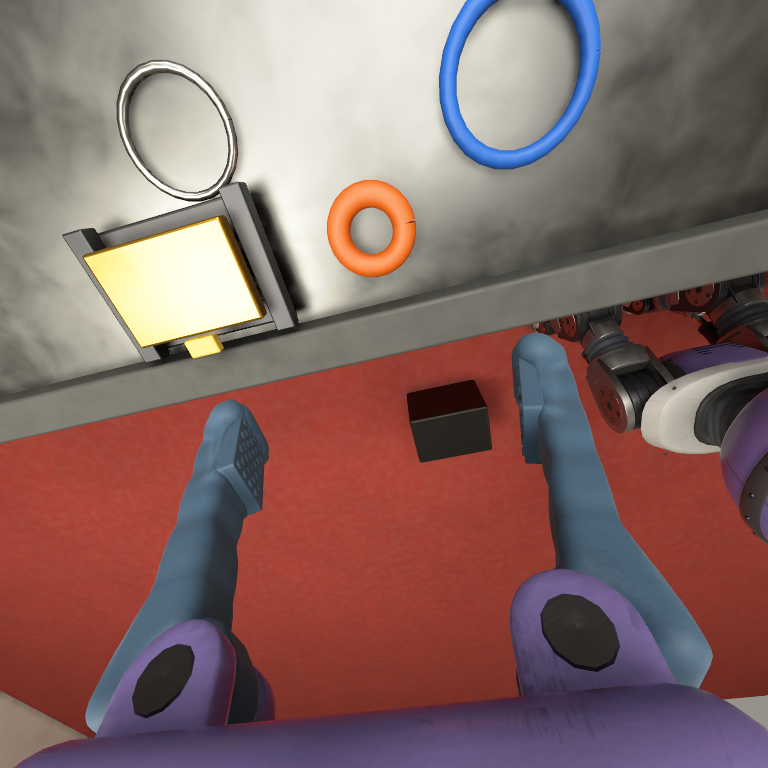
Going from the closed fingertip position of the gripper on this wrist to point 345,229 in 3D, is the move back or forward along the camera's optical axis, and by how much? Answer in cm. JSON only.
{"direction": "forward", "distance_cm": 17.5}

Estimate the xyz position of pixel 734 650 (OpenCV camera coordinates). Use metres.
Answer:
(2.737, 2.081, 2.657)

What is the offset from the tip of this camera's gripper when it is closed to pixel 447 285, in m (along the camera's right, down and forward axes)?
(0.068, -0.108, 0.219)

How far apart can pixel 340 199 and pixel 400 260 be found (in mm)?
74

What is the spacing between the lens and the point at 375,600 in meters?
2.300

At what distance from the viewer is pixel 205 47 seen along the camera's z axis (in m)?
0.264

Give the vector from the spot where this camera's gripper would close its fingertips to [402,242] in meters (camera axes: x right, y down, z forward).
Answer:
(0.018, -0.136, 0.178)

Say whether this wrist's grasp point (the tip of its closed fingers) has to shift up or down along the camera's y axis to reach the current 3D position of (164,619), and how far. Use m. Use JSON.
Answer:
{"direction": "down", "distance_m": 0.040}

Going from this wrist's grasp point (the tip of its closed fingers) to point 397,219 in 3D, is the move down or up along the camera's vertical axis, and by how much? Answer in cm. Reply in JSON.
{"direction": "up", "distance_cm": 15.3}

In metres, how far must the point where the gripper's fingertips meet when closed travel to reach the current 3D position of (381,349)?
0.220

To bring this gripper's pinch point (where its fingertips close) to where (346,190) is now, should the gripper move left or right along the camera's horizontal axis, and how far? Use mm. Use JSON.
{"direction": "left", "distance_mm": 31}

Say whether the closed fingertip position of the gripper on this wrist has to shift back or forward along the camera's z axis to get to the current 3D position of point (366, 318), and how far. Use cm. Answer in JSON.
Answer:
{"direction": "forward", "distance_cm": 20.1}

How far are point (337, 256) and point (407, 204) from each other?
0.078m

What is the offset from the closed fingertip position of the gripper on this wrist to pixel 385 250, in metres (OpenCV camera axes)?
(0.003, -0.133, 0.189)

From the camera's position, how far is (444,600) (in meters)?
2.302

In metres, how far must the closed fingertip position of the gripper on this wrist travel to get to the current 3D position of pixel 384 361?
1.285

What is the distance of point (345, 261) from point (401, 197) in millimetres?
74

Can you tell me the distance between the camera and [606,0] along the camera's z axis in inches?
9.92

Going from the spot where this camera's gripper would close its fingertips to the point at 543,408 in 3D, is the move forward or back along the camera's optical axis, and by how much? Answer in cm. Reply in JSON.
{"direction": "back", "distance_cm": 4.5}

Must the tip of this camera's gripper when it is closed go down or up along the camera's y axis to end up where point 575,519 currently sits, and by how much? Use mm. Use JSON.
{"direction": "down", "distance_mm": 20}
